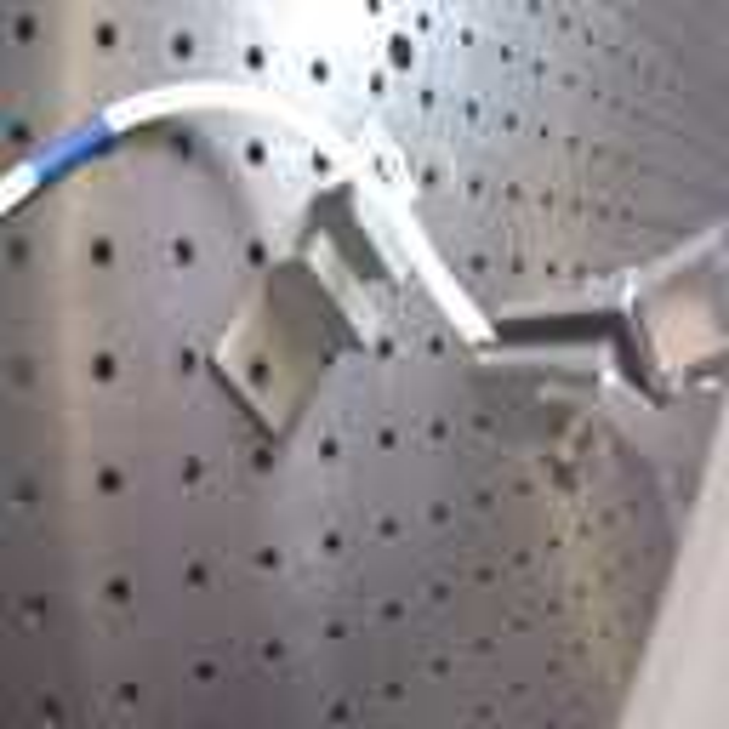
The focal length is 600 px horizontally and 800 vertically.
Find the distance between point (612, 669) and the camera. ~31.6cm
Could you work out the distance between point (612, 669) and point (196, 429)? ~26.8cm
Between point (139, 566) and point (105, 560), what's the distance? ~1.1cm
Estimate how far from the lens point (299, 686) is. ~19.5cm
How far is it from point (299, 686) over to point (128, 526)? ~7.4cm
